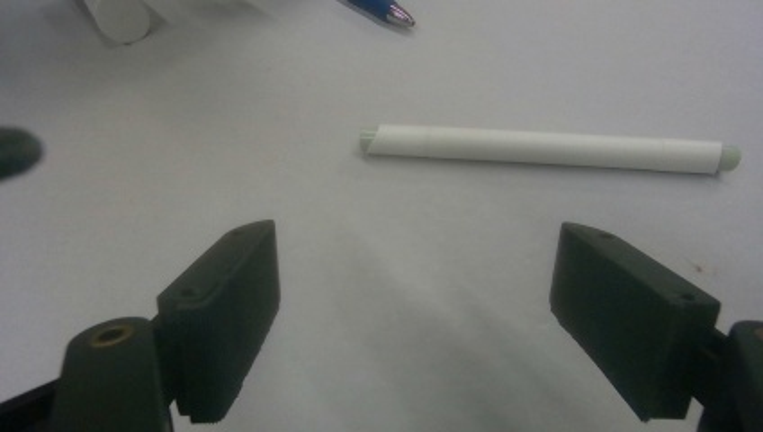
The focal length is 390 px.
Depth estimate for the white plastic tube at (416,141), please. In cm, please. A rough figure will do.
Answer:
16 cm
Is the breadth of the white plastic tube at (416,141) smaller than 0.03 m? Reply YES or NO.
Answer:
YES
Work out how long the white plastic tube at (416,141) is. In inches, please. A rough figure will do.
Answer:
6 in
